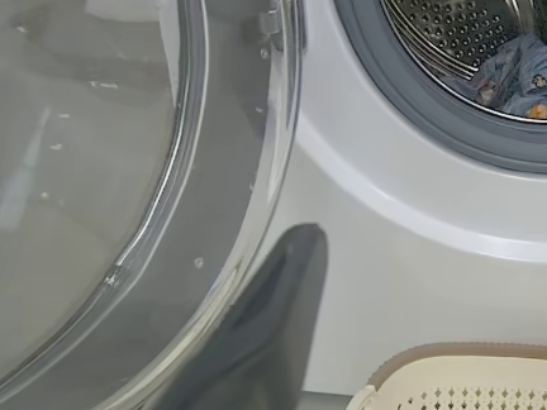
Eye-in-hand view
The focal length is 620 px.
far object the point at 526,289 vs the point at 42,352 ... the point at 526,289
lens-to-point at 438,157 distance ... 19 inches
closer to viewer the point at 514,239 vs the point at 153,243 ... the point at 153,243
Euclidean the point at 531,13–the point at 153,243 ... 22 inches
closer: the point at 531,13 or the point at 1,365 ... the point at 1,365
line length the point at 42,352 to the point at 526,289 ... 14 inches
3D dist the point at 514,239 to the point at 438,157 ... 4 inches
